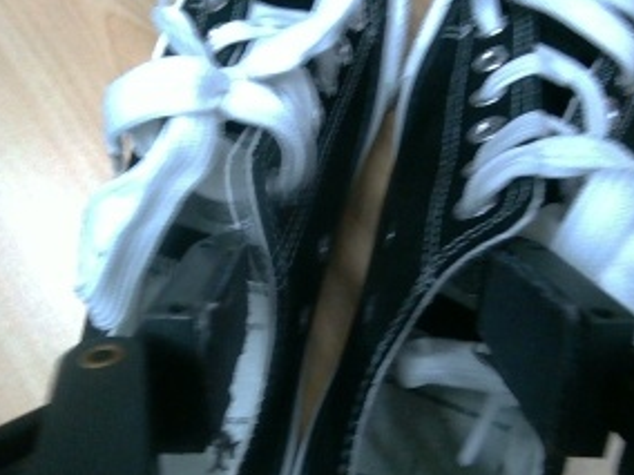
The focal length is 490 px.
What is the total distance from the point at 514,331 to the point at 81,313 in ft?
0.518

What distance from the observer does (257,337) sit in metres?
0.096

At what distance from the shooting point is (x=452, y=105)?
12.8 centimetres

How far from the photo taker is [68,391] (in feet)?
0.201

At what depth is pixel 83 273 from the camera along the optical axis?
11.5 centimetres

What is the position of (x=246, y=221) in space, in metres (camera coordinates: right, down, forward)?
(-0.015, -0.003, 0.101)

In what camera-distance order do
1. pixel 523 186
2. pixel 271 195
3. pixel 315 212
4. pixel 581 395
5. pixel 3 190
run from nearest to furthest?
pixel 581 395 → pixel 523 186 → pixel 271 195 → pixel 315 212 → pixel 3 190

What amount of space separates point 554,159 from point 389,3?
0.342ft

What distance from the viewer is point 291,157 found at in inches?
4.72

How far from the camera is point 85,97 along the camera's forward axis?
0.207 metres

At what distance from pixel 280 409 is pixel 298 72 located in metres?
0.084

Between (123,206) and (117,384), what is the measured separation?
55 mm

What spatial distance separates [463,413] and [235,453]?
0.321 feet

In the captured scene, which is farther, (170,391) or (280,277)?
(280,277)

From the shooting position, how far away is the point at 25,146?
0.662 ft

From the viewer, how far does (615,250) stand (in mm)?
89

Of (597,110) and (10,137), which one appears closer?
(597,110)

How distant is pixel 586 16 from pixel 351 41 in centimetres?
6.9

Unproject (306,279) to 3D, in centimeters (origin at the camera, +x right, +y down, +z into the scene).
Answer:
(-0.3, 1.2, 13.2)

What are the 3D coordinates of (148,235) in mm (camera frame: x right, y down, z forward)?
(-39, 0, 113)

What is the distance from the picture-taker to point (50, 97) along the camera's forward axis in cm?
20.8

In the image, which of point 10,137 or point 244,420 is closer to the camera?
point 244,420

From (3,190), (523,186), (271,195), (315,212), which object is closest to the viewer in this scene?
(523,186)
